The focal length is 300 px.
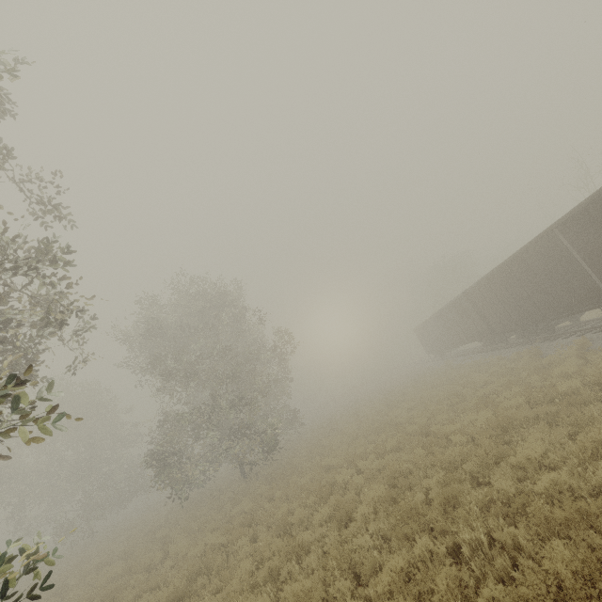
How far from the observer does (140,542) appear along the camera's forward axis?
17031mm

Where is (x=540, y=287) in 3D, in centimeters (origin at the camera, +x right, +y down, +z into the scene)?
(1157, -66, 1455)

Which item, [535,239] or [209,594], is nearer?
[209,594]

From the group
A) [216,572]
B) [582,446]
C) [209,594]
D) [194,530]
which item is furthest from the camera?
[194,530]

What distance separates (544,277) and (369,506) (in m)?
13.0

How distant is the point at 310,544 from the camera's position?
25.5 ft

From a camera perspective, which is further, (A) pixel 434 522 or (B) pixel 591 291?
(B) pixel 591 291

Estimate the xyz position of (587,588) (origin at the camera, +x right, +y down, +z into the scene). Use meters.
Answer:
(3.16, 3.17, 3.32)

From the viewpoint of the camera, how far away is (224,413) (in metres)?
18.5

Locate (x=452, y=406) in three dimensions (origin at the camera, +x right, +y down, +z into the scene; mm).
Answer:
(7397, 5153, 14656)

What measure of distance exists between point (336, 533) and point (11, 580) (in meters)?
6.06

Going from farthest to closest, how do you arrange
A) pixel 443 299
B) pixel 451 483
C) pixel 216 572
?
pixel 443 299 → pixel 216 572 → pixel 451 483

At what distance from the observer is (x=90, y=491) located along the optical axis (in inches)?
1097

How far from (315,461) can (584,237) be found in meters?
15.6

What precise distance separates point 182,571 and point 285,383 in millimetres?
19073

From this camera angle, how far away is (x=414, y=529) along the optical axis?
19.7ft

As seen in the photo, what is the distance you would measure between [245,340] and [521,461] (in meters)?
22.0

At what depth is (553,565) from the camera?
3.75 meters

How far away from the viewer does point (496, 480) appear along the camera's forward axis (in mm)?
6148

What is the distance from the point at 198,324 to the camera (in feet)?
68.4

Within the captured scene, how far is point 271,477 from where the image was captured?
1730cm
